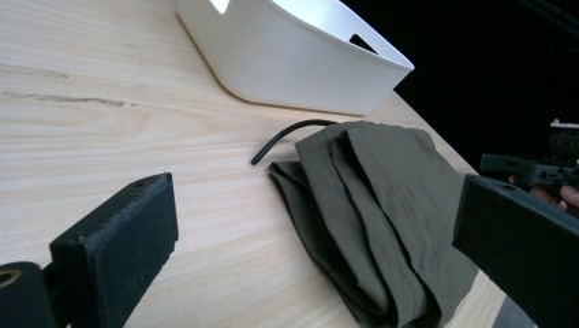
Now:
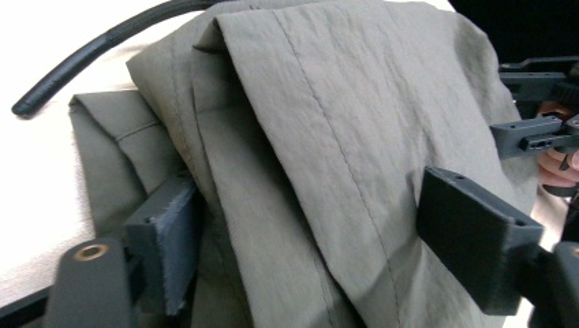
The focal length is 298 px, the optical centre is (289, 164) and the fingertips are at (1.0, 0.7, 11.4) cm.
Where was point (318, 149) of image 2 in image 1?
[376, 171]
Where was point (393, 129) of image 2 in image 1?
[399, 169]
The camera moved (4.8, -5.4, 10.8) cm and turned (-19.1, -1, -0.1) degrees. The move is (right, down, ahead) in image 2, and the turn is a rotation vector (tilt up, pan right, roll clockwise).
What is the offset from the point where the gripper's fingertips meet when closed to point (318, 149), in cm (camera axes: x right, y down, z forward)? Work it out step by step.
In image 1: (376, 171)
Lens distortion: small
Corrected for the turn = (376, 171) rotated by (19.1, 1, 0.1) degrees = (386, 69)
Parallax in y = 69 − 149 = -80 px
Pixels from centre = 69 − 164 = -95 px
Depth = (focal length × move down − pixels from centre × move ahead) ÷ parallax = (298 × (-5.4) − (-95) × 10.8) ÷ (-80) = (-1609.2 − (-1026)) ÷ (-80) = -583.2 ÷ (-80) = 7.3 cm
Right of the camera = (x − centre x) × depth ÷ focal length = (318 − 289) × 7.3 ÷ 298 = 0.7 cm
Down from the camera = (y − centre y) × depth ÷ focal length = (149 − 164) × 7.3 ÷ 298 = -0.4 cm
Offset = (right, down, depth) − fingertips = (0.7, -0.4, 7.3) − (1.0, 0.7, 11.4) = (-0.3, -1.1, -4.1) cm
Between the fingers? no
